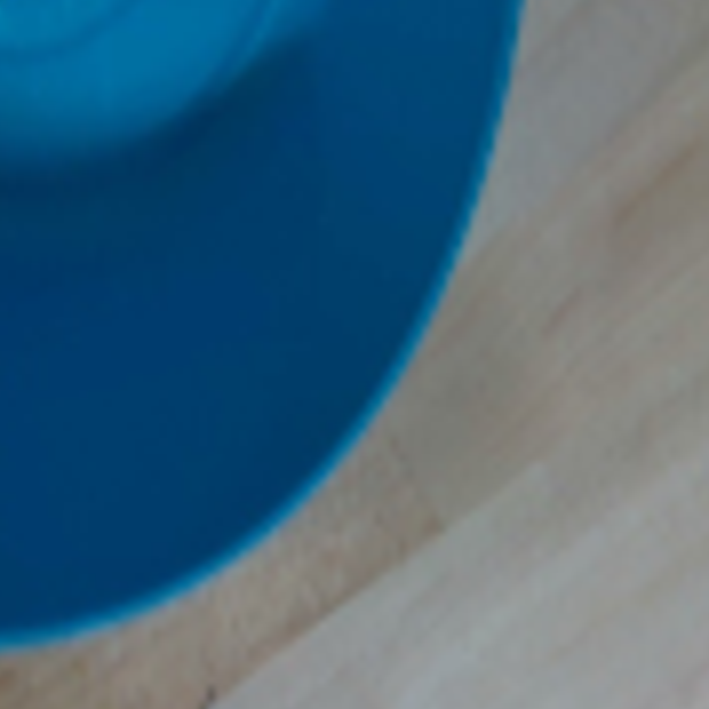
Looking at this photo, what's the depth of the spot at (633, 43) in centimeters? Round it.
14 centimetres.
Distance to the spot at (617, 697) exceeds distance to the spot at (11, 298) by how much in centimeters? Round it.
6 centimetres.
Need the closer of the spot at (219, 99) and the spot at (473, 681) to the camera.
The spot at (219, 99).
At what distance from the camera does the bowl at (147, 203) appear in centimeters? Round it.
14 centimetres.
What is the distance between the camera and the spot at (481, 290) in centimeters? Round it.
16 centimetres.
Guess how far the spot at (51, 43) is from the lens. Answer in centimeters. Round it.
15 centimetres.
